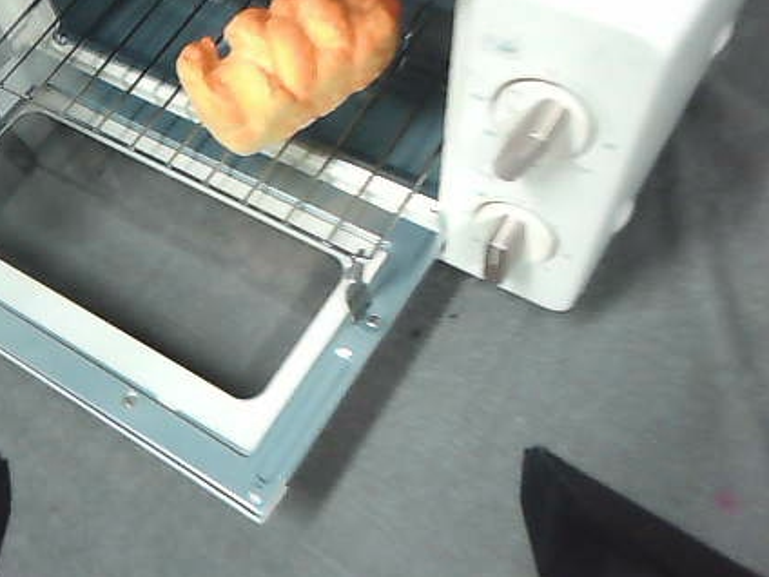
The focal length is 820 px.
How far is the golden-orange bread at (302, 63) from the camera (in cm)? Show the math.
Physical size ≈ 5.3 cm
Edges: (268, 9), (331, 109)
Size in pixels = √((331 − 268)² + (109 − 9)²) = 118 px
Distance from the camera = focal length × physical size / size in pixels = 820 × 5.3 / 118 = 36.8 cm
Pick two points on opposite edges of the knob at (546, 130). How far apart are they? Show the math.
Physical size ≈ 3.5 cm
Edges: (496, 130), (590, 130)
Size in pixels = 590 − 496 = 94 px
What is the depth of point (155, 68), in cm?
47.5
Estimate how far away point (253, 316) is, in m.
0.441
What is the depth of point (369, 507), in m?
0.383
